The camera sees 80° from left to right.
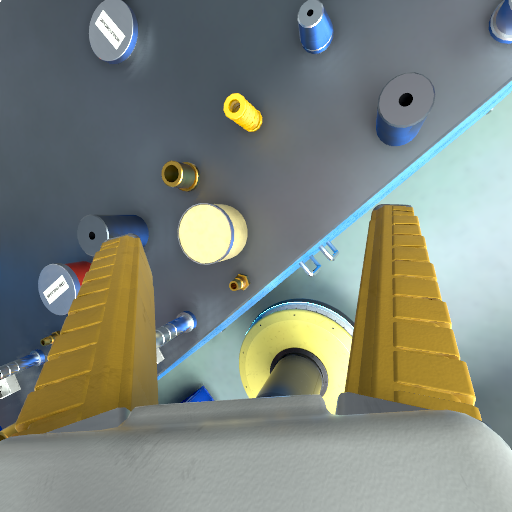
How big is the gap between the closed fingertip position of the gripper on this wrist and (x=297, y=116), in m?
0.220

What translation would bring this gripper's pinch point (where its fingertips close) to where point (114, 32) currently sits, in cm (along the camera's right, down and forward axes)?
(-17.9, -27.5, 21.7)

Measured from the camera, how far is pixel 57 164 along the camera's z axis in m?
0.459

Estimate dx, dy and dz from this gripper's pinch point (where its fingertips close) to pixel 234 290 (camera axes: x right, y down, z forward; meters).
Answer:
(-0.024, 0.047, 0.181)

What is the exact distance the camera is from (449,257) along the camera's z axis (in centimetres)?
106.1

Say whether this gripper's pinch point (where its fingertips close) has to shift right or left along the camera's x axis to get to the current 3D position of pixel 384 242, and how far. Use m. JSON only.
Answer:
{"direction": "right", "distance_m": 0.049}

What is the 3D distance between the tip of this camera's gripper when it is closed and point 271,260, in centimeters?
19.2

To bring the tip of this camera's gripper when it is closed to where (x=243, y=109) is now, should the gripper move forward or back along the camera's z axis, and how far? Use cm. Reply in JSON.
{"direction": "forward", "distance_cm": 12.9}

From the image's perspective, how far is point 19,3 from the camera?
44.7cm

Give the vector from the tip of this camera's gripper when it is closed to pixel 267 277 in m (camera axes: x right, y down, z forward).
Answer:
(0.014, 0.033, 0.195)

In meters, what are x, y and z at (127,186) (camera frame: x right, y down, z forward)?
(-0.177, -0.096, 0.419)

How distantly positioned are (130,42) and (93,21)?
0.220 feet

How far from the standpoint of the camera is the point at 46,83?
1.468 ft

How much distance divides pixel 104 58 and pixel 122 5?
0.065 m

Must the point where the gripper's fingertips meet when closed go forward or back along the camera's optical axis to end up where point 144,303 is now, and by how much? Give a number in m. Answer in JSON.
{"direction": "back", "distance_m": 0.047}

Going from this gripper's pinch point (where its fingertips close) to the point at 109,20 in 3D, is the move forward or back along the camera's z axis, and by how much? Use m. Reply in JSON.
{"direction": "forward", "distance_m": 0.218}

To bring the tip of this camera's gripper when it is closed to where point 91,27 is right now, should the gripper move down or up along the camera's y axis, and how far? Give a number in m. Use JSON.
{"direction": "up", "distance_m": 0.290}

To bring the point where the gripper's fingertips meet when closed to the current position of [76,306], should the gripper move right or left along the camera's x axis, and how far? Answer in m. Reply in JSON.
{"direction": "left", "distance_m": 0.061}

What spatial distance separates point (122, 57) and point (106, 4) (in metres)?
0.066

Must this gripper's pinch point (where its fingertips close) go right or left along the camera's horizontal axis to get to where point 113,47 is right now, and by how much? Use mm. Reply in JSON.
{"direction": "left", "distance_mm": 182}
